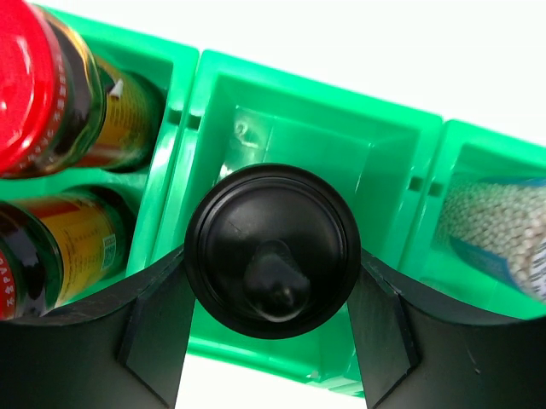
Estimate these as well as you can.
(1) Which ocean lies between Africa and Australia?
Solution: The Indian Ocean lies between Africa and Australia.
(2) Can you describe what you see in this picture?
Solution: I see a round object with a shiny black top between my dark gripper fingers, above a row of green bins, with red-lidded jars in the left one and a clear package of small pale beads or grains in the right one.
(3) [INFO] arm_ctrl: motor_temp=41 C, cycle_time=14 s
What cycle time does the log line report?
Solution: The log line reports a cycle time of 14 s.
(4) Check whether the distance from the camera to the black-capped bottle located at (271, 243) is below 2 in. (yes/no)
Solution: no
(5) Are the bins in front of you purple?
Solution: No, they're green.
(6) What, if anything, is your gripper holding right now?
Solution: It appears to be holding a round object with a shiny black top.
